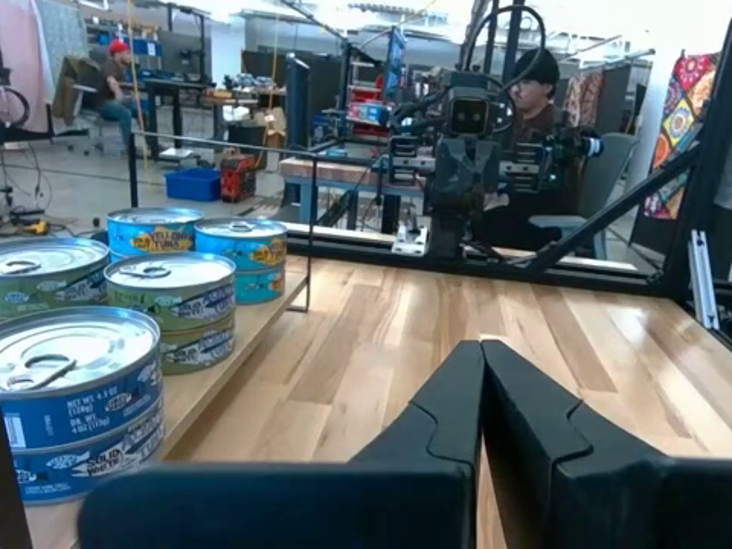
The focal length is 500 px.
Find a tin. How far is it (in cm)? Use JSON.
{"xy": [173, 287], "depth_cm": 33.0}
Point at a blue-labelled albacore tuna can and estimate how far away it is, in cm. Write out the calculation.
Location: (147, 229)
Edges: (109, 231), (194, 231)
Span in pixels = 194 - 109 = 85 px
Actual span ≈ 7.5 cm
Depth = focal length * actual span / span in pixels = 500 * 7.5 / 85 = 44.1 cm
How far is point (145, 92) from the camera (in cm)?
382.0
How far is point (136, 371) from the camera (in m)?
0.247
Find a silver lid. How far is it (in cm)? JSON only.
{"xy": [28, 256], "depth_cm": 35.3}
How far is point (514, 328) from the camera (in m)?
0.598
